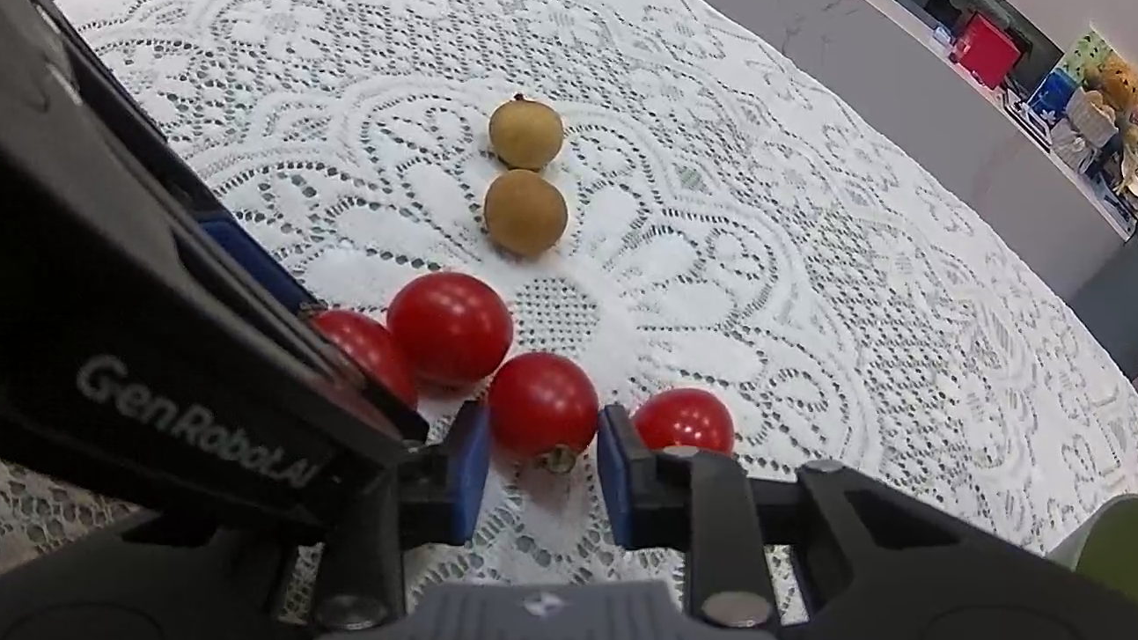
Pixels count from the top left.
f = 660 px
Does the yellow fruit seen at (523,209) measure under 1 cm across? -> No.
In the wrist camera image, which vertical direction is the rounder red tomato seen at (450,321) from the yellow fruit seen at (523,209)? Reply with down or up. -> Down.
